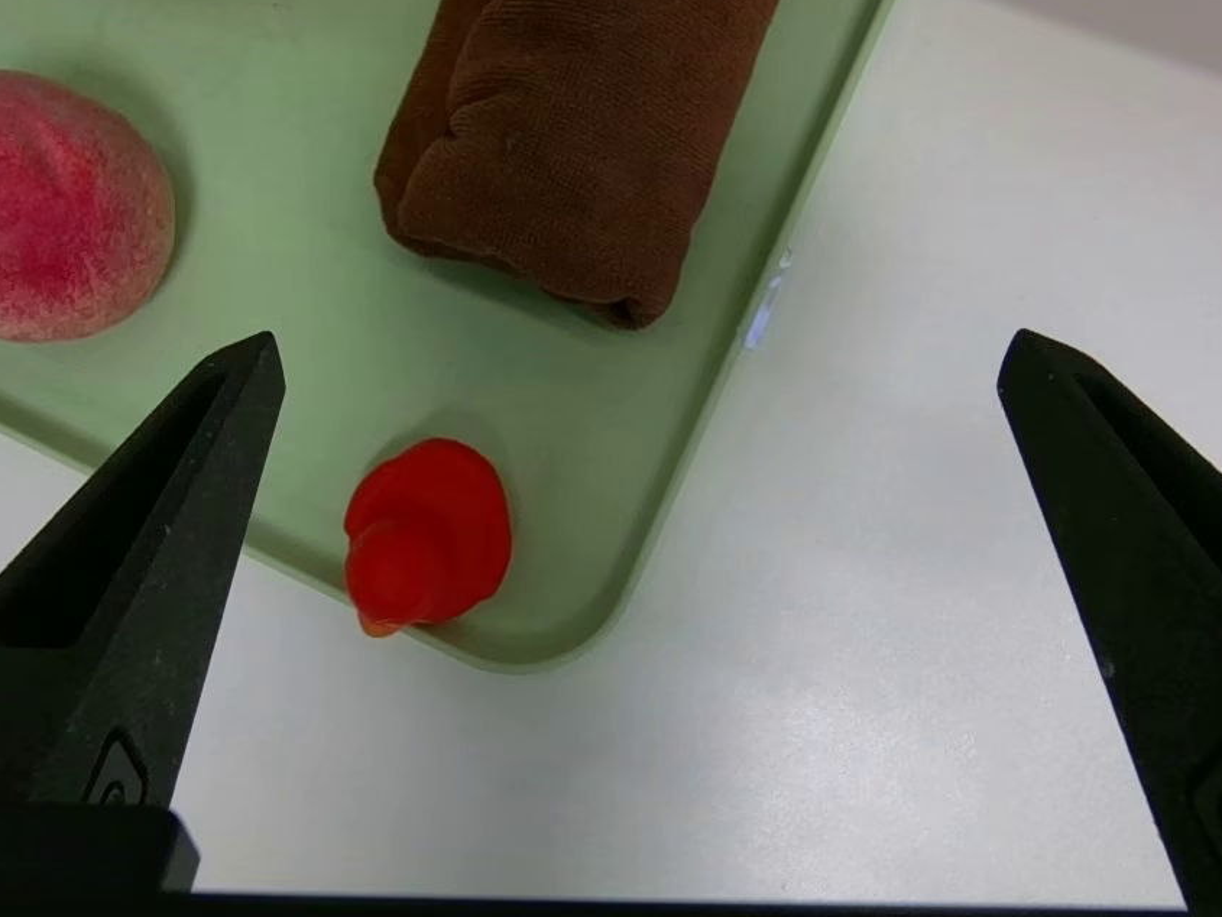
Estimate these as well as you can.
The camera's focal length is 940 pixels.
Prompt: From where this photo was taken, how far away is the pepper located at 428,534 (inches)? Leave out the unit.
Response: 9.5

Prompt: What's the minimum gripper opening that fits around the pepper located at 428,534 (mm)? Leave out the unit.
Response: 43

